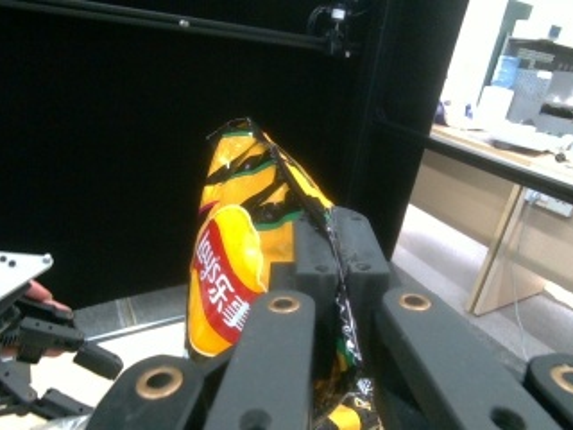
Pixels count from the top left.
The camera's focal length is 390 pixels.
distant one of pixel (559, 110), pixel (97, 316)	pixel (559, 110)
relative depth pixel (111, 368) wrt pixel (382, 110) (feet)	-3.5
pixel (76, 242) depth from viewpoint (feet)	4.1
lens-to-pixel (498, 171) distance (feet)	3.7
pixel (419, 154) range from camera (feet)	4.3
